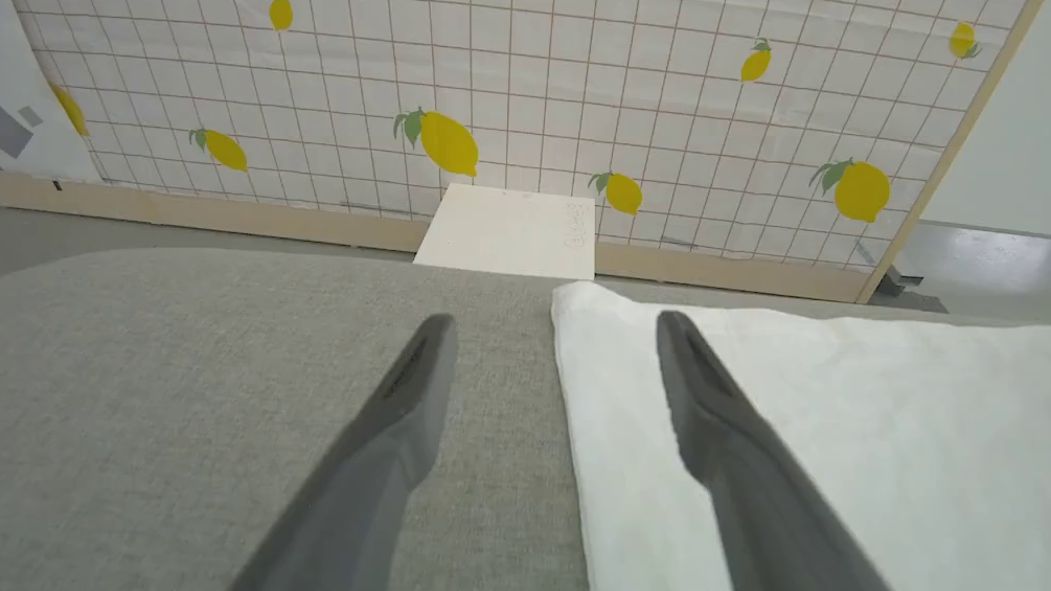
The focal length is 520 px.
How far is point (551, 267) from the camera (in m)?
0.634
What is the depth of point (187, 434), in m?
0.191
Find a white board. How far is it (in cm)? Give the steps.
Location: (509, 234)
Edge pixels: (431, 222), (595, 241)
Apparent size = √((595 - 431)² + (241 - 222)²) = 165 px
Actual size ≈ 22.2 cm
Distance = focal length × actual size / apparent size = 520 × 22.2 / 165 = 70.0 cm
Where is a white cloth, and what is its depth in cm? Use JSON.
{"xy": [865, 478], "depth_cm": 18.6}
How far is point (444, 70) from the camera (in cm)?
66.9
